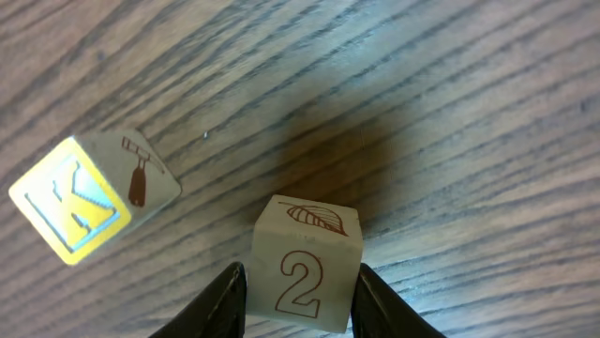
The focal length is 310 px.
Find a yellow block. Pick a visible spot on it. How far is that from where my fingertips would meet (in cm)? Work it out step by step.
Where the fingertips would meet: pixel (296, 279), depth ~ 9.5 cm
Yellow block: pixel (63, 195), depth ~ 8.7 cm
Ahead = object depth - fingertip depth = 8.7 - 9.5 = -0.8 cm
Right of the fingertips ~ -6.8 cm
Down from the fingertips ~ -2.7 cm
Distance = sqrt(ahead**2 + right**2 + down**2) = sqrt((-0.8)**2 + (-6.8)**2 + (-2.7)**2) = 7.4 cm
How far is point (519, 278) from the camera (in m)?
0.108
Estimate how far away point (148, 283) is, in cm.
12.5
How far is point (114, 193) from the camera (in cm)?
8.6
